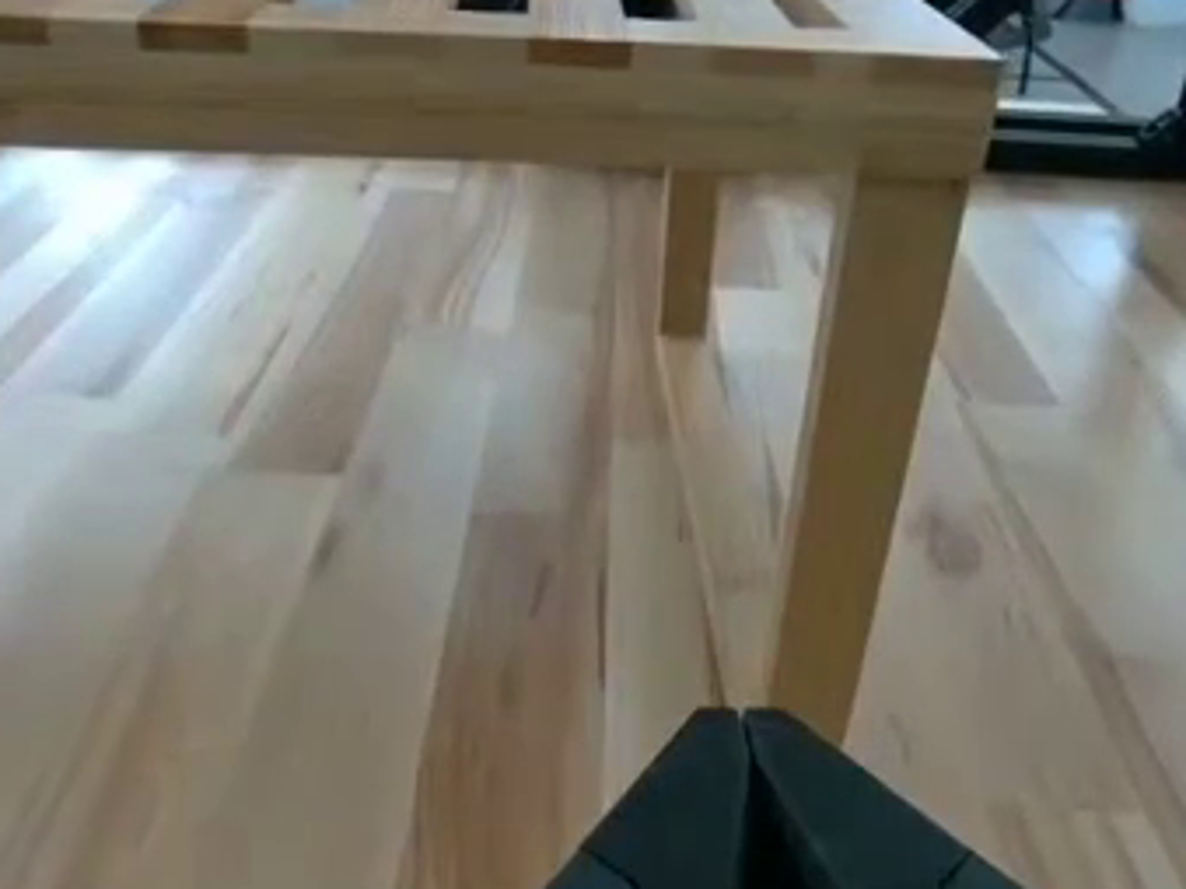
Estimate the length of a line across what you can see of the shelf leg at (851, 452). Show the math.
True size ≈ 2.0 cm
Endpoints: (802, 444), (908, 463)
Size in pixels = √((908 - 802)² + (463 - 444)²) = 108 px
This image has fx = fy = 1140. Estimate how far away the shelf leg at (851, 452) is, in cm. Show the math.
Depth = focal length · true size / size in pixels = 1140 · 2.0 / 108 = 21.1 cm
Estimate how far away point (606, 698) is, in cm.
29.7
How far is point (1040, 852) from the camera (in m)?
0.265
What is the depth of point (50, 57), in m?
0.158
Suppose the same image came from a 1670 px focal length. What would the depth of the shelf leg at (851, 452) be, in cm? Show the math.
Depth = focal length · true size / size in pixels = 1670 · 2.0 / 108 = 30.9 cm
